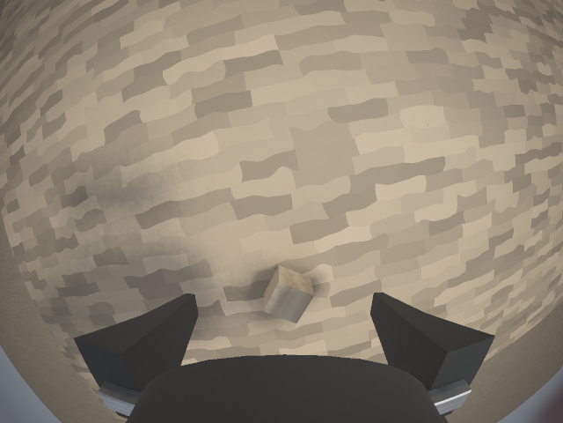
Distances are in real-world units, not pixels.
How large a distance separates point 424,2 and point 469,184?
0.126 meters

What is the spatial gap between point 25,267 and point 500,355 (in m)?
2.905

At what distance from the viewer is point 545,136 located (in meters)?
0.117

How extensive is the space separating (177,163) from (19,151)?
164mm

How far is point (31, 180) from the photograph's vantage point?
123 millimetres

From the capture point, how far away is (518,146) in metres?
0.120

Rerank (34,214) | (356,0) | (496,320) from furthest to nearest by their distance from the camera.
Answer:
(496,320), (34,214), (356,0)

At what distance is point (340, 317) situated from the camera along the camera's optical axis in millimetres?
144

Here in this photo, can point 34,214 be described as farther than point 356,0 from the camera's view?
Yes

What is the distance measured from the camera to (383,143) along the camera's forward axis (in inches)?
4.81

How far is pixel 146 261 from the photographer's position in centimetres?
13.6

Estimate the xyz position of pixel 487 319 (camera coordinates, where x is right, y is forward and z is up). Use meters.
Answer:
(0.184, 0.151, -0.096)

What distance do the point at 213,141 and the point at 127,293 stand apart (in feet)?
0.386

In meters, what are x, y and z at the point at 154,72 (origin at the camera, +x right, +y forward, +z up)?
(-0.072, 0.112, 0.079)

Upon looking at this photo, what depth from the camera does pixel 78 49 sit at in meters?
0.105

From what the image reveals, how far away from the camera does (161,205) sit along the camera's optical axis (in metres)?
0.129
